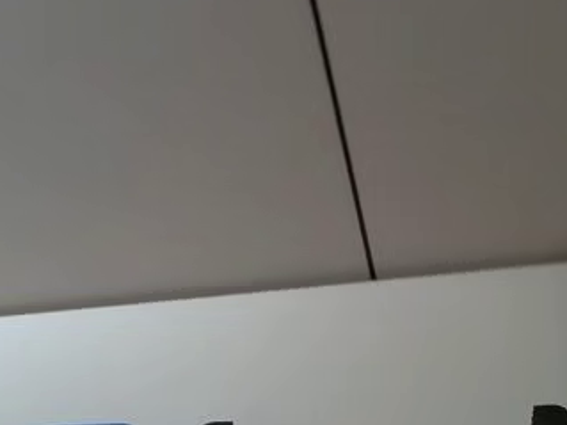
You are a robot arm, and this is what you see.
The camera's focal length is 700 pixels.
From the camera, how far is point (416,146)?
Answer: 48.6 cm
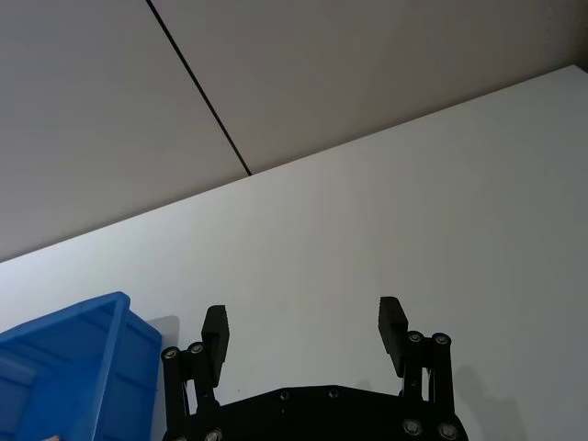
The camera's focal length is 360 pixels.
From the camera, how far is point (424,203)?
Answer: 37.1 cm
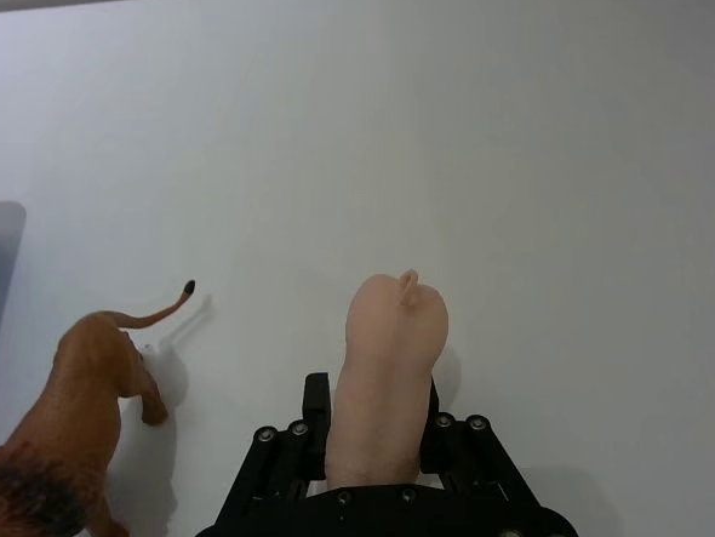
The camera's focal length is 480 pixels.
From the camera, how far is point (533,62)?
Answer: 29.7 cm
